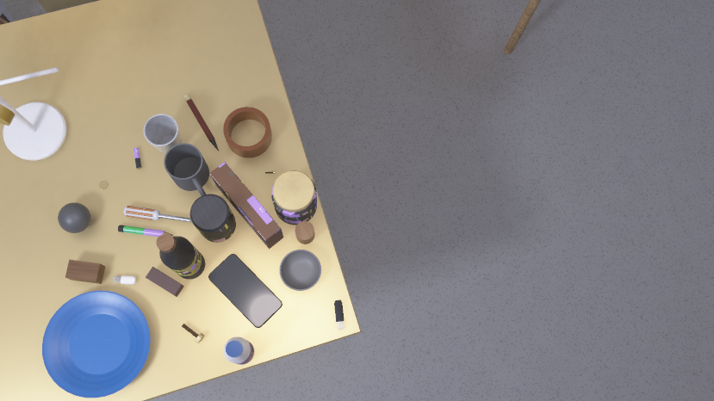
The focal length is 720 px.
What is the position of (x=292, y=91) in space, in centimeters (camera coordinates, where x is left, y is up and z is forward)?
(20.0, 33.7, 224.6)

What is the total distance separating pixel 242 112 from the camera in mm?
1490

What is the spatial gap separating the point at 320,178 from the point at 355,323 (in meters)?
0.812

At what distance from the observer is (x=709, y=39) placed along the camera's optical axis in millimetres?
2352

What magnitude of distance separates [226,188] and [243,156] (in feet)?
0.408

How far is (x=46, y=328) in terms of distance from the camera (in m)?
1.387

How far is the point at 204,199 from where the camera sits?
1375 mm

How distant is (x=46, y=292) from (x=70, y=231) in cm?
13.1

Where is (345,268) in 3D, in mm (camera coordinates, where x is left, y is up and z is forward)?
(33, -200, 2115)

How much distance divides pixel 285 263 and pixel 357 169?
79.0cm

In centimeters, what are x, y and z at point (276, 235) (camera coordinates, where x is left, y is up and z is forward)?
(15.7, -6.8, 140.7)

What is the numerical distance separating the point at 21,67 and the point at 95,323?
57.2cm

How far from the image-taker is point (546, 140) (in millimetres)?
2240

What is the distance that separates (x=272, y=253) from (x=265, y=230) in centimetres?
9.5

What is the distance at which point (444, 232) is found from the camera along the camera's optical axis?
215.4 centimetres

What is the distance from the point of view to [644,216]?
2192 millimetres

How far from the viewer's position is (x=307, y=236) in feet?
4.694

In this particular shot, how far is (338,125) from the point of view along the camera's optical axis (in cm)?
222.5
